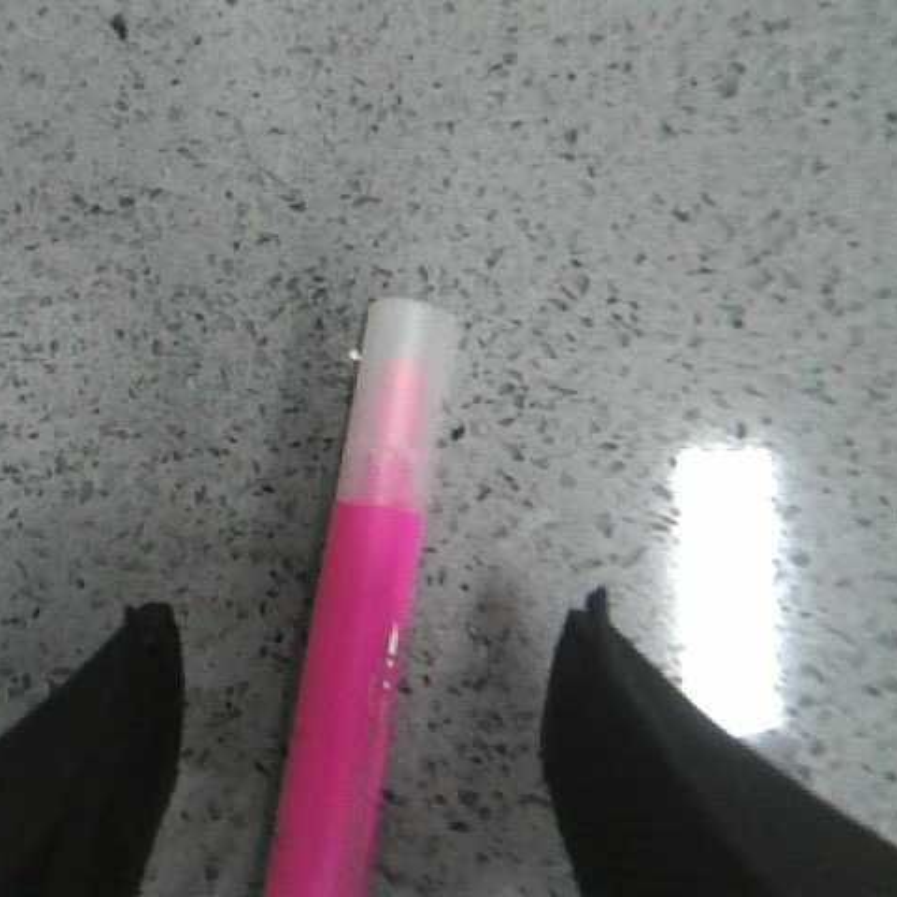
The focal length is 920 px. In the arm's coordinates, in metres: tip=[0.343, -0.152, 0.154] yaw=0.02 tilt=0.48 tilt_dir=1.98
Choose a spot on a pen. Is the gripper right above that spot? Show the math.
Pen: at (372, 561)
Going straight down, the gripper lands at: (399, 635)
Offset right in the picture ≈ -0.004 m
Offset up in the picture ≈ 0.011 m
Picture right, in the arm's axes = (cos(yaw), sin(yaw)) = (cos(0.02), sin(0.02)) = (1.000, 0.020)
Picture up, in the arm's axes = (-sin(yaw), cos(yaw)) = (-0.020, 1.000)
Move = offset right * picture right + offset up * picture up = -0.004 * (1.000, 0.020) + 0.011 * (-0.020, 1.000) = (-0.004, 0.011) m
Target = tip + move = (0.343, -0.152) + (-0.004, 0.011) = (0.339, -0.141) m
Distance to move = sqrt((-0.004)^2 + 0.011^2) = 0.012 m
Lined up (within 0.02 m)? 0.012 < 0.02, so yes
